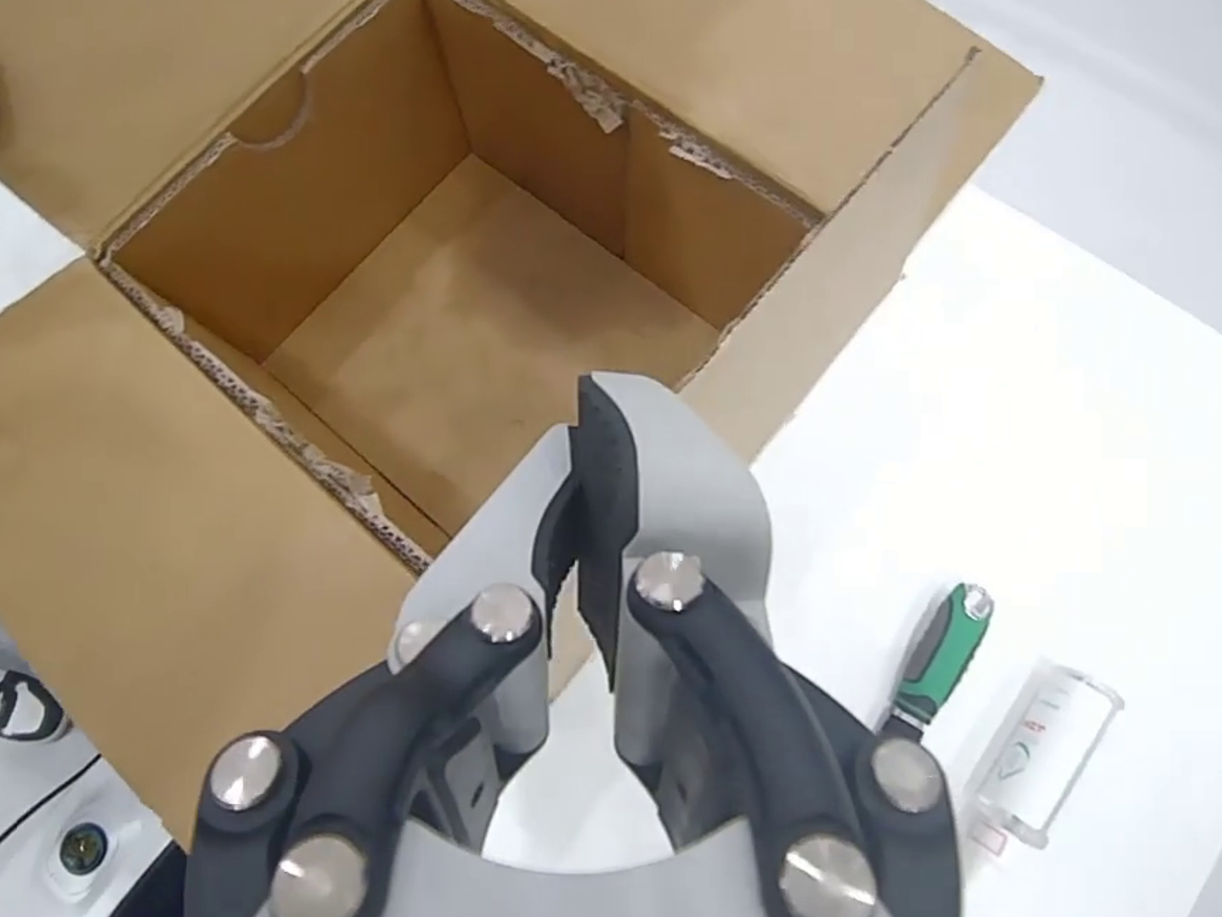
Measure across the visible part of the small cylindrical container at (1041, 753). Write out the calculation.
True span ~ 9.8 cm
Edge pixels: (995, 833), (1083, 675)
Span in pixels = sqrt((1083 - 995)**2 + (833 - 675)**2) = 181 px
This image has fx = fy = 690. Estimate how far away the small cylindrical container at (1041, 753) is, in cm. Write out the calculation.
Depth = focal length * true span / span in pixels = 690 * 9.8 / 181 = 37.4 cm
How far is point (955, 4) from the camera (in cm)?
132.5
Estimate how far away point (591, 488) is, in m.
0.104
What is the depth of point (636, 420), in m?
0.098
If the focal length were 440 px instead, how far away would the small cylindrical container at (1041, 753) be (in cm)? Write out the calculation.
Depth = focal length * true span / span in pixels = 440 * 9.8 / 181 = 23.8 cm
